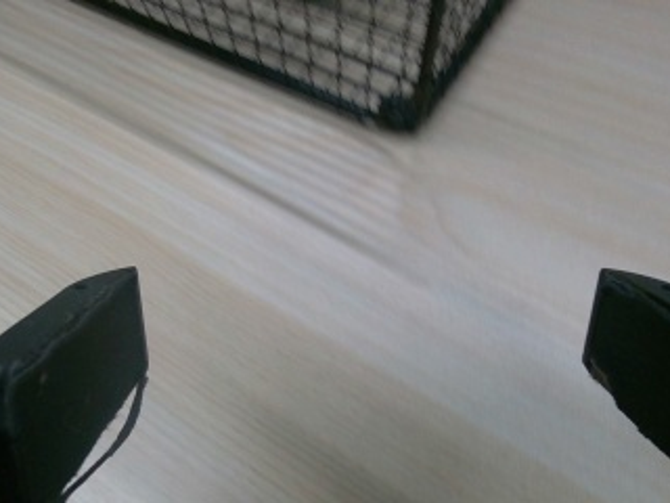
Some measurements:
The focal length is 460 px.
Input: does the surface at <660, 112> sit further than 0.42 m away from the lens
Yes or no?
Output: No
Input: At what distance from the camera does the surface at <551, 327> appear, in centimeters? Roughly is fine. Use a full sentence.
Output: The range from the camera to the surface at <551, 327> is 15 cm.
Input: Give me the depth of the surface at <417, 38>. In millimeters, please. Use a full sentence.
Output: The z-distance from the camera to the surface at <417, 38> is 214 mm.
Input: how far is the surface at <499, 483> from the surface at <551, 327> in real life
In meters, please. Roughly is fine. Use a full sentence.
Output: Between the surface at <551, 327> and the surface at <499, 483>, the distance is 0.05 m.
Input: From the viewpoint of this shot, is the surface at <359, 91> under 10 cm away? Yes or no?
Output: No
